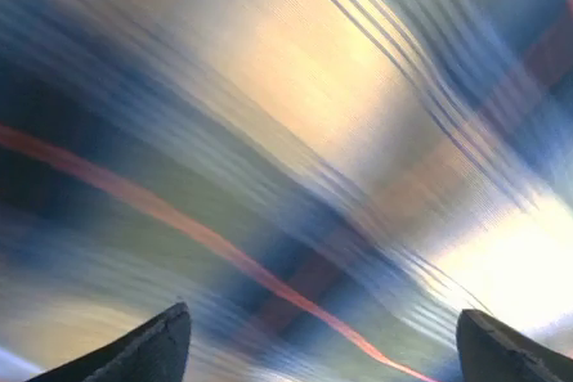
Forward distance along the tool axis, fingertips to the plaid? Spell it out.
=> five centimetres
